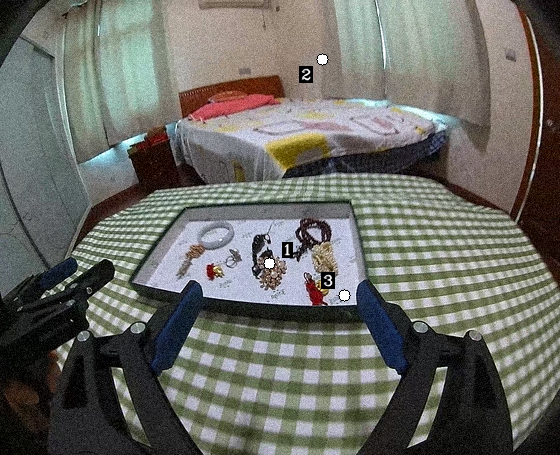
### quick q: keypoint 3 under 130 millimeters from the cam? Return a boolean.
False

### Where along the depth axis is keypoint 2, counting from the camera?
1691 millimeters

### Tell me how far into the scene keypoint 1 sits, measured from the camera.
309 millimeters

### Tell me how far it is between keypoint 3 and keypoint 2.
2315 millimeters

